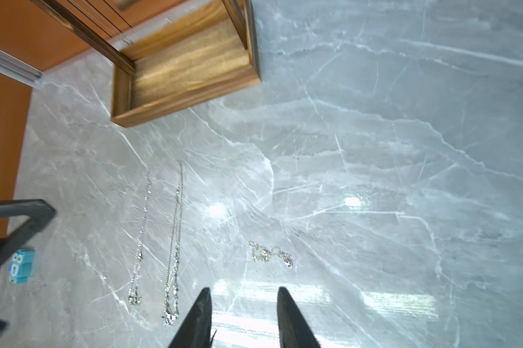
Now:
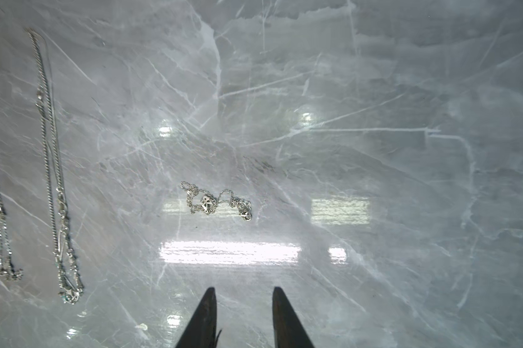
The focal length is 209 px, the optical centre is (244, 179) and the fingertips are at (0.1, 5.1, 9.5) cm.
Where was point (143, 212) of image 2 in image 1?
[224, 260]
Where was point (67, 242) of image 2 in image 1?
[175, 278]
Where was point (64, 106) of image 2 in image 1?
[189, 197]
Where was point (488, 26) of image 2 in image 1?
[418, 158]
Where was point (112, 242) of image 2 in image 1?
[202, 280]
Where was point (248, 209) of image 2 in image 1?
[290, 260]
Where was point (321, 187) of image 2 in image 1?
[336, 247]
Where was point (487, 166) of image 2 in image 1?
[442, 236]
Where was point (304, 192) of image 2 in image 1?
[325, 249]
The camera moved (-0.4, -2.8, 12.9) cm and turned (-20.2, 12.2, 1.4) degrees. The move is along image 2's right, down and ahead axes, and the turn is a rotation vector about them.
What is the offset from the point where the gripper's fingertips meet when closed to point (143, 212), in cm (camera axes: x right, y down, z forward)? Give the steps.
Same point in image 1: (224, 260)
Lens distortion: small
Corrected for the turn = (224, 260) rotated by (20.2, -12.2, -1.4) degrees = (181, 185)
Shift in x = 181 - 143 = 38 px
Pixels from centre = 181 - 244 = -63 px
Depth = (focal length * move right - pixels from centre * move ahead) / shift = (209 * (-0.4) - (-63) * 12.9) / 38 = (-83.6 - (-812.7)) / 38 = 729.1 / 38 = 19.2 cm
Right of the camera: about -9.2 cm
Down from the camera: about 2.8 cm
Offset = (right, down, depth) - fingertips = (-9.2, 2.8, 19.2) - (0.1, 5.1, 9.5) = (-9.3, -2.3, 9.7) cm
Between the fingers? no
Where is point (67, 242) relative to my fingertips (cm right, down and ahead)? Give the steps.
Same point in image 1: (175, 278)
Lens distortion: small
Corrected for the turn = (175, 278) rotated by (20.2, -12.2, -1.4) degrees = (133, 205)
Shift in x = 133 - 67 = 66 px
Pixels from centre = 133 - 244 = -111 px
Depth = (focal length * move right - pixels from centre * move ahead) / shift = (209 * (-0.4) - (-111) * 12.9) / 66 = (-83.6 - (-1431.9)) / 66 = 1348.3 / 66 = 20.4 cm
Right of the camera: about -17.2 cm
Down from the camera: about 5.8 cm
Offset = (right, down, depth) - fingertips = (-17.2, 5.8, 20.4) - (0.1, 5.1, 9.5) = (-17.3, 0.7, 10.9) cm
Between the fingers? no
